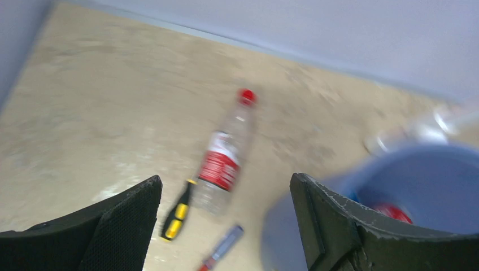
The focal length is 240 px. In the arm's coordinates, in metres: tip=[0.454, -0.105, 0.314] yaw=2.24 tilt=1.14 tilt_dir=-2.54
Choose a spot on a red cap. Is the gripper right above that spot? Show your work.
Red cap: pixel (247, 97)
Spot straight below the gripper: (211, 198)
Gap right in the image ≈ 0.060 m
Gap up in the image ≈ 0.189 m
Image right, in the arm's axes = (cos(yaw), sin(yaw)) = (cos(2.24), sin(2.24)) = (-0.620, 0.784)
Image up, in the arm's axes = (-sin(yaw), cos(yaw)) = (-0.784, -0.620)
Move = gap right × image right + gap up × image up = 0.060 × (-0.620, 0.784) + 0.189 × (-0.784, -0.620) = (-0.185, -0.070) m
Target = tip + move = (0.454, -0.105) + (-0.185, -0.070) = (0.269, -0.175) m
Length of the move = √((-0.185)² + (-0.070)²) = 0.198 m
Lined up (within 0.02 m)? 0.198 ≥ 0.02, so no
